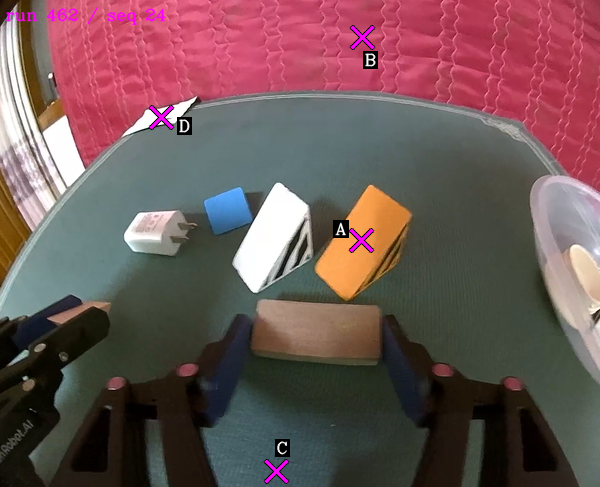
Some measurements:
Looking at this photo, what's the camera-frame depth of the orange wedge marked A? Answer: 13.1 centimetres.
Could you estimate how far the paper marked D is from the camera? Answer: 41.0 centimetres.
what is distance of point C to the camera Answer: 8.0 centimetres.
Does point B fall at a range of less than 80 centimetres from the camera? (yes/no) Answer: Yes.
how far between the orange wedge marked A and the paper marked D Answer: 48.2 centimetres.
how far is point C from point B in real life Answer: 51.5 centimetres.
